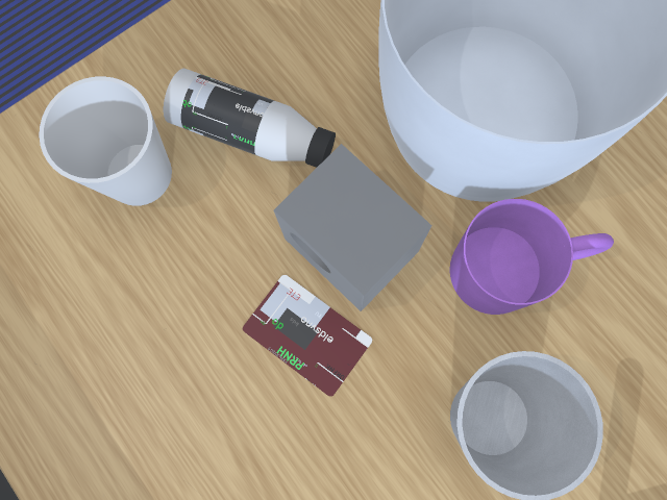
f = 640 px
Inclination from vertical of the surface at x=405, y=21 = 8°
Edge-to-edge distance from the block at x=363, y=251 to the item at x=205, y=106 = 0.014 m
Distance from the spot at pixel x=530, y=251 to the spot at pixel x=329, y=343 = 0.168 m
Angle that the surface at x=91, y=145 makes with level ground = 83°
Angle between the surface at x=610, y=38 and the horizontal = 83°
